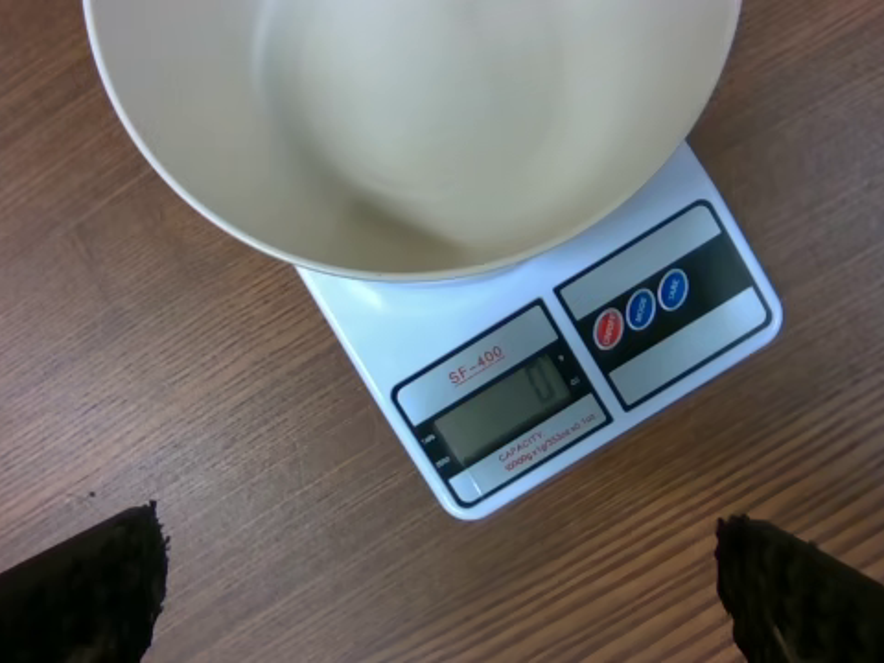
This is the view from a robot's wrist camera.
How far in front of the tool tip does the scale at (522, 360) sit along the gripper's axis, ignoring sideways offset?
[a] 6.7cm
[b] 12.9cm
b
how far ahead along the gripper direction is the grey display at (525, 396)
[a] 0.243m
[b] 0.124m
b
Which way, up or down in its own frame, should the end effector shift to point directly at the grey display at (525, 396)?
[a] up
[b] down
b
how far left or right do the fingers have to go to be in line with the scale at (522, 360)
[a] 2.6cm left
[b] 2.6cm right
b
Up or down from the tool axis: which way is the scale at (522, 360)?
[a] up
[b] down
b
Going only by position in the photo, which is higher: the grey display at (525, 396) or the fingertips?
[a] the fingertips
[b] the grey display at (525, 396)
b
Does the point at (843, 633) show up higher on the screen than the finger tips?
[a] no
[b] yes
a
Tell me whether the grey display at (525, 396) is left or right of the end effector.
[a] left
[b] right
b
